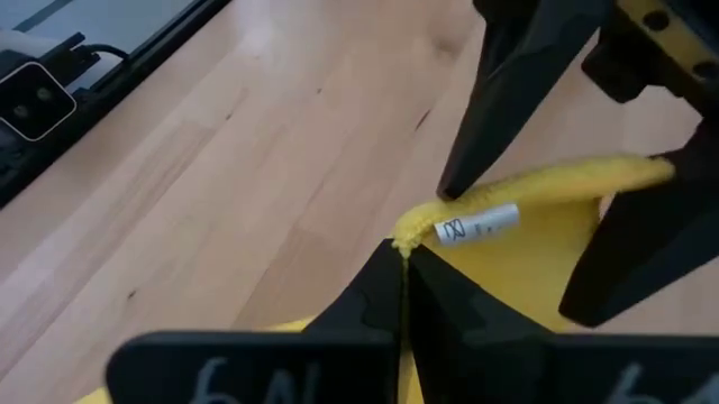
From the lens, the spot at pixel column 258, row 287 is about 22.1 centimeters away.
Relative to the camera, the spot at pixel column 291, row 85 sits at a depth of 30.5 centimeters.
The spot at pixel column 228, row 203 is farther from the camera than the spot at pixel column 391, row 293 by 17.7 centimeters.
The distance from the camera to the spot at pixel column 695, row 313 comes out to 21.3 centimeters.
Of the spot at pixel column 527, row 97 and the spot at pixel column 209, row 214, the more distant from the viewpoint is the spot at pixel column 209, row 214.
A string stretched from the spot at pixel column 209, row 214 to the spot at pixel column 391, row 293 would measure 20.4 centimeters.
